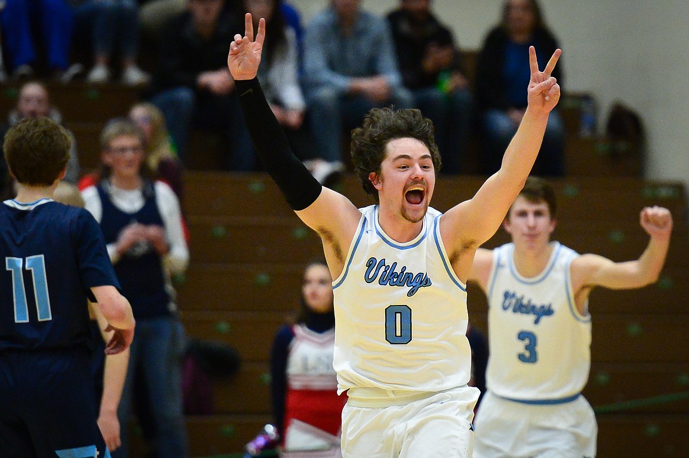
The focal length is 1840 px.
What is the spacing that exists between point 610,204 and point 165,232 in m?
6.27

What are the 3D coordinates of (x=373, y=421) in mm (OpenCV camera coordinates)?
(108, 717, 6828)

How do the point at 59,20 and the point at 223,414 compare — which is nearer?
the point at 223,414

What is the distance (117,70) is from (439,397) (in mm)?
12180

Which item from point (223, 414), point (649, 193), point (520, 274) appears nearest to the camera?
point (520, 274)

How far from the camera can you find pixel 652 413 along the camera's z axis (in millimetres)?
14625

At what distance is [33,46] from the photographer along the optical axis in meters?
17.3

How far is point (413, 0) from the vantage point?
1723 cm

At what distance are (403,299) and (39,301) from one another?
1373 mm

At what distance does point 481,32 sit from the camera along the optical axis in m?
22.0

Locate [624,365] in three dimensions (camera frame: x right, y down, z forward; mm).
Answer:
(2252, 1097, 14781)

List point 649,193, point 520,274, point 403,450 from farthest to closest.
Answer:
point 649,193
point 520,274
point 403,450

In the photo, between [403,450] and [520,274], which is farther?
[520,274]

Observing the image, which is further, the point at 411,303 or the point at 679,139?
the point at 679,139

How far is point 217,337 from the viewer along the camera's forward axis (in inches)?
556

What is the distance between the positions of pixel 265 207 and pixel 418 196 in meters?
9.05

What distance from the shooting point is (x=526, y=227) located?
31.1ft

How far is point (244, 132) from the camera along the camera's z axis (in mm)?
16078

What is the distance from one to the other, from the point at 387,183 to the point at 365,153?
0.27m

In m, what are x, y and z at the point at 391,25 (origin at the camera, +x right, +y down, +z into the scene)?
(0.45, -1.94, 17.50)

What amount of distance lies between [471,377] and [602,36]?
405 inches

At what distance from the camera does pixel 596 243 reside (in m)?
15.8

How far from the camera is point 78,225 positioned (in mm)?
7039
